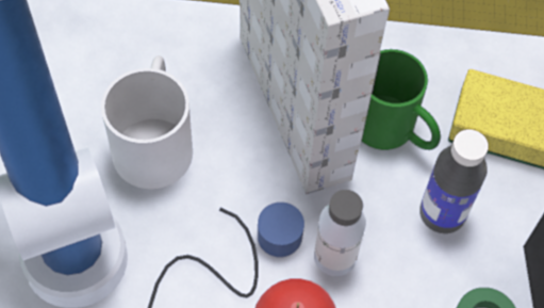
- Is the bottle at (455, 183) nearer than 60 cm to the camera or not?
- no
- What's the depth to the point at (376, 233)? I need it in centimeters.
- 98.7 cm or so.
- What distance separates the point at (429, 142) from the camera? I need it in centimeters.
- About 99.0 cm.
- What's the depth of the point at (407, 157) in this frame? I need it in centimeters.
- The point at (407, 157) sits about 103.0 cm away.
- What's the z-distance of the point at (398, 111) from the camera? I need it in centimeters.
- About 96.6 cm from the camera.
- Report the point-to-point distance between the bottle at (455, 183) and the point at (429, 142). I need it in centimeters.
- That's roughly 9.6 cm.
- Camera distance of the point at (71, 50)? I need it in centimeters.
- Estimated at 108.2 cm.
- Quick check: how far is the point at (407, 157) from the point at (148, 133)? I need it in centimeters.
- I'd say 26.9 cm.
